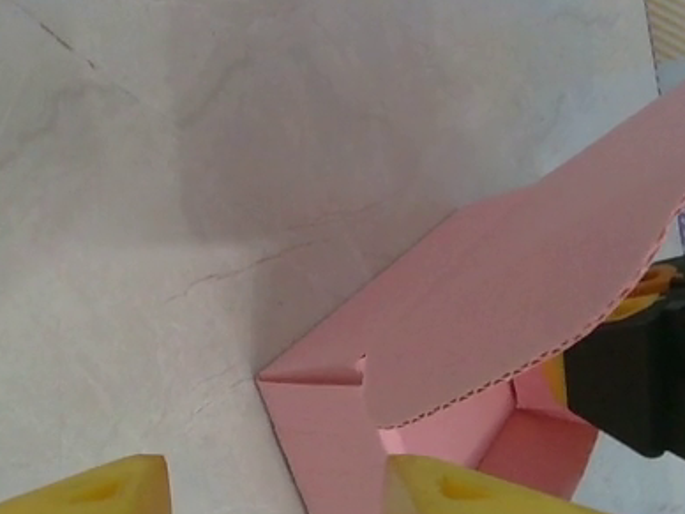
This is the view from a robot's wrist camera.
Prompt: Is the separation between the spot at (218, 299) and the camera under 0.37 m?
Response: Yes

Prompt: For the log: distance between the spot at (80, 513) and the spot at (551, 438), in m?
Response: 0.276 m

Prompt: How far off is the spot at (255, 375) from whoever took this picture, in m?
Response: 0.208 m

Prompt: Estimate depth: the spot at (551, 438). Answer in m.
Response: 0.316 m

